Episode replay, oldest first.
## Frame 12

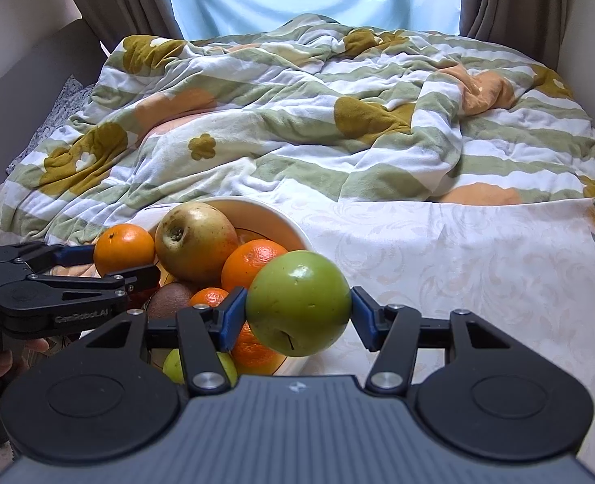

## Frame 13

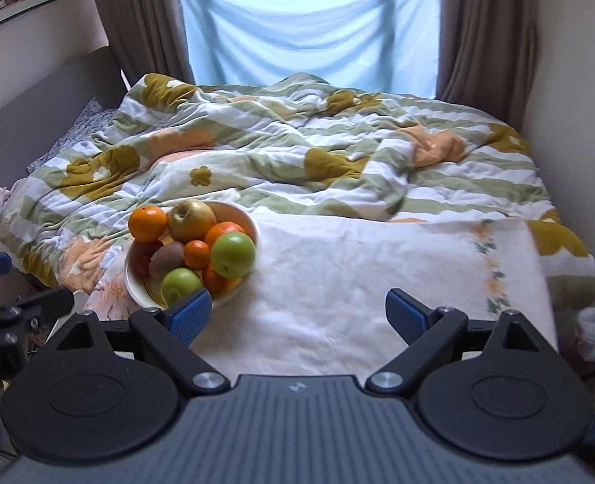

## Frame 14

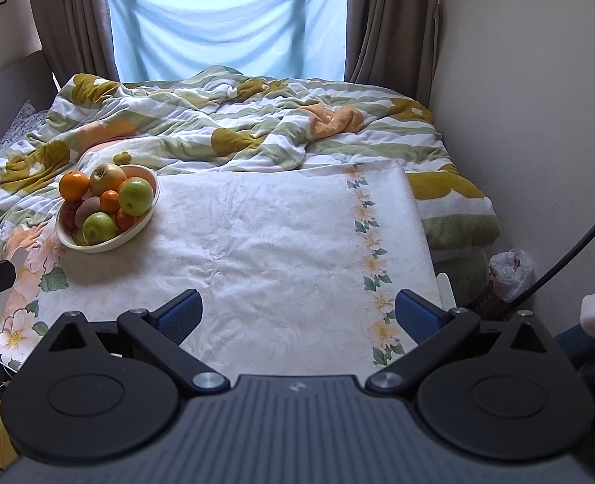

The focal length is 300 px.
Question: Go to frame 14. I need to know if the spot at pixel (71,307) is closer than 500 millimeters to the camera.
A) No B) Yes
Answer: B) Yes

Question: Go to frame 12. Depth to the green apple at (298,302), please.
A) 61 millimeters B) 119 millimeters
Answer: B) 119 millimeters

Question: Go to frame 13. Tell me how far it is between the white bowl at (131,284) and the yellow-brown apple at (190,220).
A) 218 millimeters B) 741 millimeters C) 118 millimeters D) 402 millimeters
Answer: C) 118 millimeters

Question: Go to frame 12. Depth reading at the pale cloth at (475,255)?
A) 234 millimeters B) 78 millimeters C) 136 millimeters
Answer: A) 234 millimeters

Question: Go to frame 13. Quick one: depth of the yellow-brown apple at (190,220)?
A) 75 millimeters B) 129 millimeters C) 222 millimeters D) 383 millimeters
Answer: D) 383 millimeters

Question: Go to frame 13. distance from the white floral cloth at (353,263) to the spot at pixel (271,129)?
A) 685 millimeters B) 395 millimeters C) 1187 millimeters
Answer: A) 685 millimeters

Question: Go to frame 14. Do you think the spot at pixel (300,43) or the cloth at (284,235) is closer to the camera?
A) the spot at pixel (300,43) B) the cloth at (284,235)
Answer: B) the cloth at (284,235)

